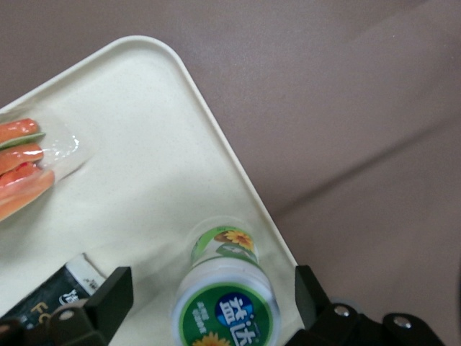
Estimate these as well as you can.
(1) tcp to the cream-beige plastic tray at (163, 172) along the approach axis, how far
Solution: ~0.058 m
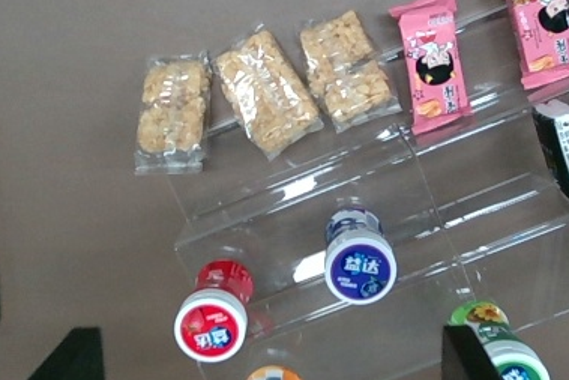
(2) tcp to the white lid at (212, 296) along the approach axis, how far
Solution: ~0.278 m
